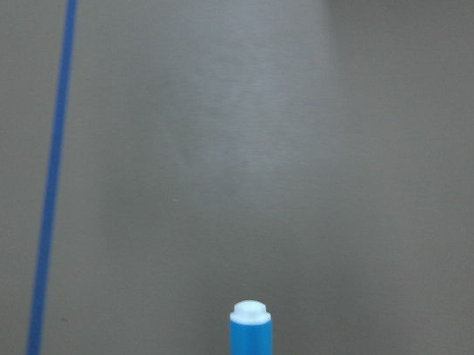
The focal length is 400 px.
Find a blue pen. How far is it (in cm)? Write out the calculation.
Pixel: (250, 318)
Edges: (230, 343), (271, 343)
Span in pixels = 271 - 230 = 41 px
True span ~ 1.6 cm
Distance = focal length * true span / span in pixels = 400 * 1.6 / 41 = 15.6 cm
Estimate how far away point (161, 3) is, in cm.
36.2
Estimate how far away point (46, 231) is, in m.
0.30
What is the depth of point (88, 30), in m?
0.36
